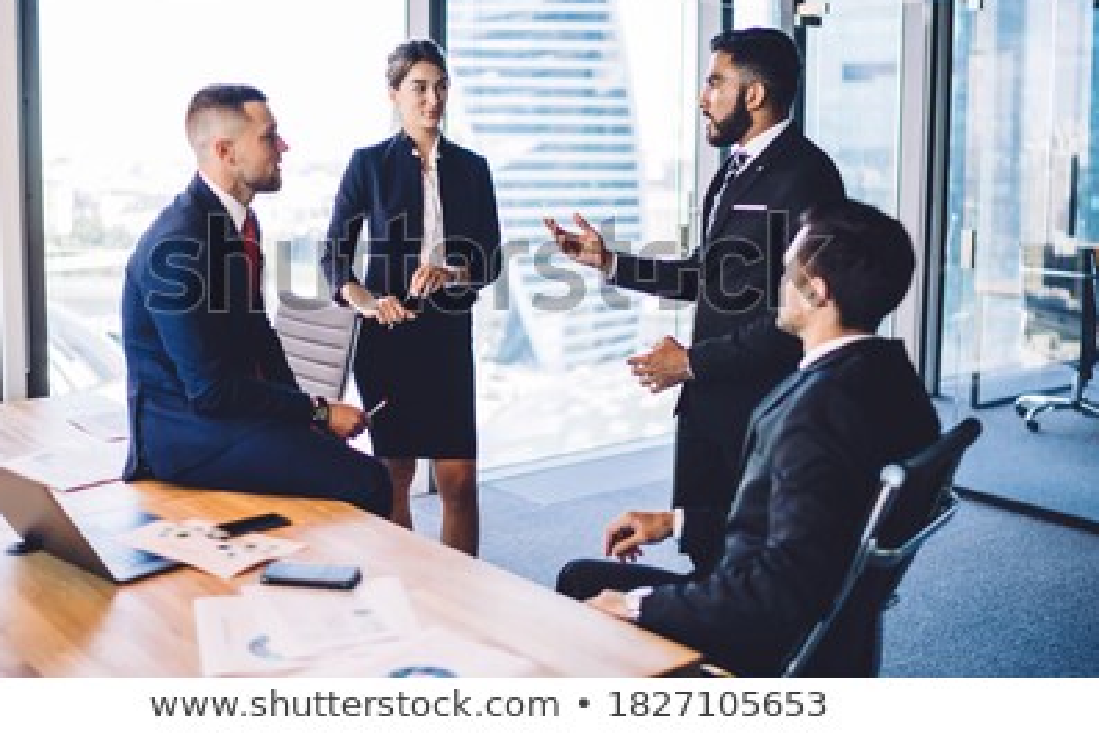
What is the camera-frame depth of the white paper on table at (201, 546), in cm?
186.1
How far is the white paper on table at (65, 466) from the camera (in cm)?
245.7
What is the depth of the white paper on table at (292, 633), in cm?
154.5
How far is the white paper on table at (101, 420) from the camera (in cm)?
312.3
